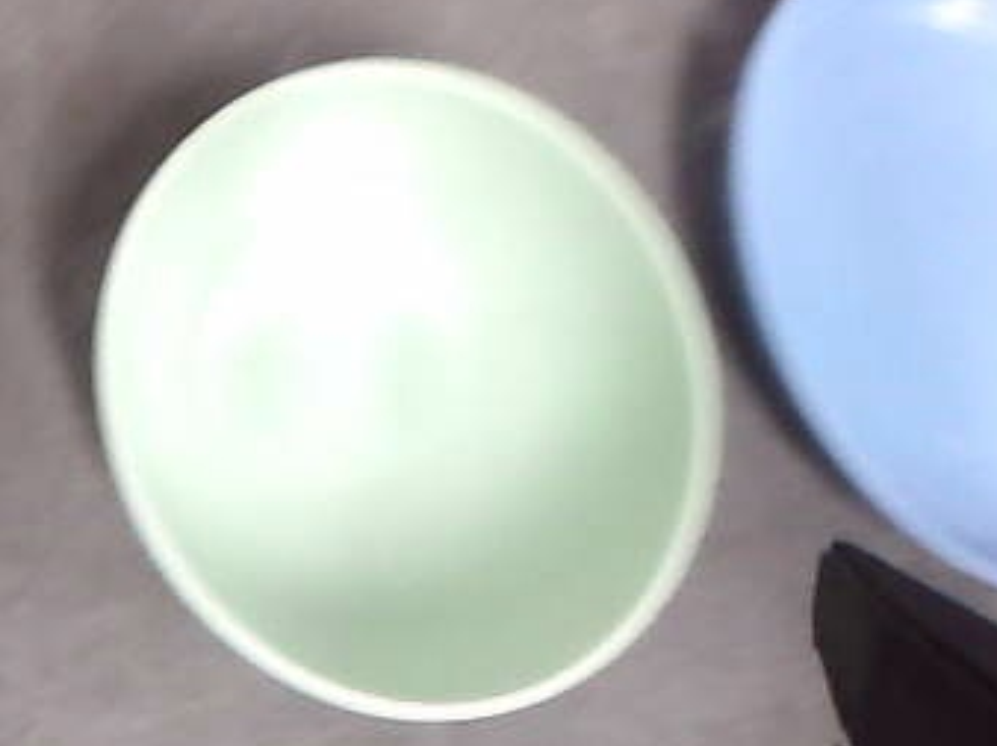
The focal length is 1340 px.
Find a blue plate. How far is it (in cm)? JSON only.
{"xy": [989, 169], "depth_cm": 40.6}
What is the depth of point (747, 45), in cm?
39.6
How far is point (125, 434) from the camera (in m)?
0.252
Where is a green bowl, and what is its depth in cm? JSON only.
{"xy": [405, 355], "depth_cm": 33.3}
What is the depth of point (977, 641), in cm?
10.0
